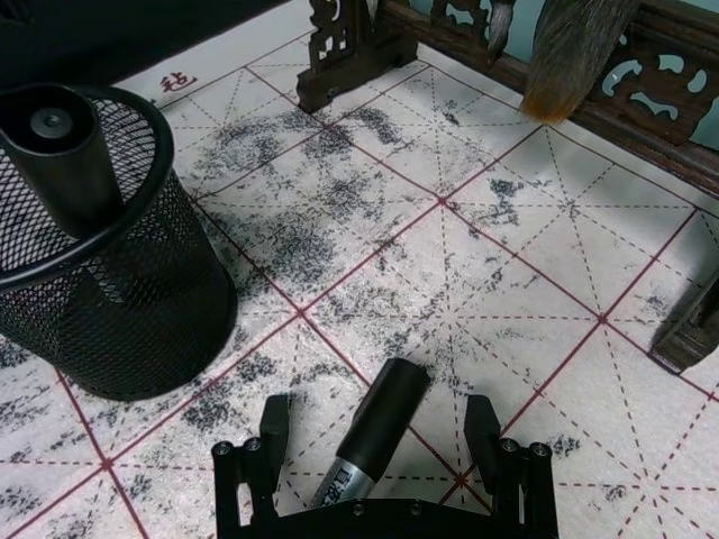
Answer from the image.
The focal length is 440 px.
Query: Along the viewing direction, how far away is the marker at x=384, y=419? Give it in centimeters. Digits only.
Result: 17.0
Query: Tell me which of pixel x=275, y=99 and pixel x=20, y=314 is more distant from the lens.
Result: pixel x=275, y=99
Query: How far back from the lens is pixel x=444, y=100? Give it in centimeters. Digits only.
Result: 30.4
Query: Which is closer: pixel x=170, y=514, pixel x=139, y=238?
Result: pixel x=139, y=238
Query: Judging by depth only, is pixel x=482, y=466 nearer to the viewer than pixel x=63, y=451?
Result: yes
